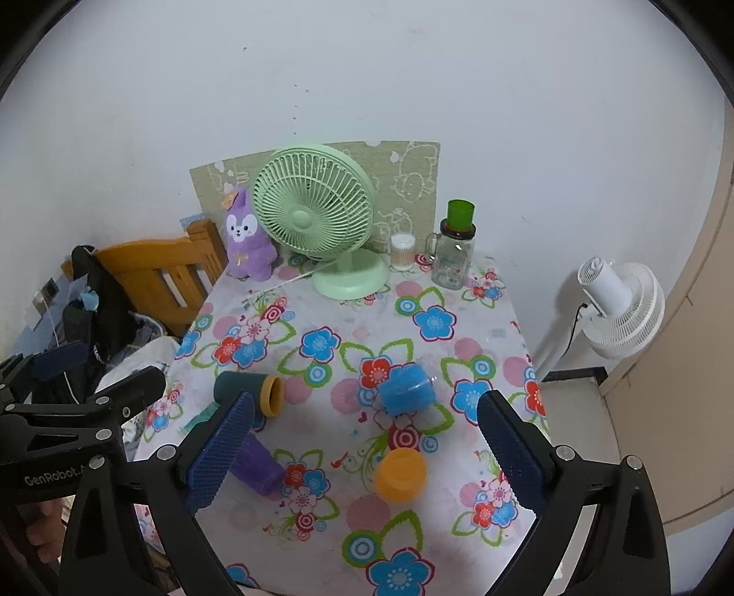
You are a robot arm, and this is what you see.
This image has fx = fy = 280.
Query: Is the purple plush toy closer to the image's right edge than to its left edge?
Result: no
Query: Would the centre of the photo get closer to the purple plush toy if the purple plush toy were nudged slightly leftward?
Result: no
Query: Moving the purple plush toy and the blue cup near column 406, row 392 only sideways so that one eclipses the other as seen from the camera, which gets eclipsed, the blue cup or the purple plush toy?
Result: the purple plush toy
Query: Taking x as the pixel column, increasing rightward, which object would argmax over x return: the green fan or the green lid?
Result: the green lid
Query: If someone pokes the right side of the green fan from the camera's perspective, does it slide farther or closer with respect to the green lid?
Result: farther
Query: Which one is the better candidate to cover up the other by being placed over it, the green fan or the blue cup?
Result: the green fan
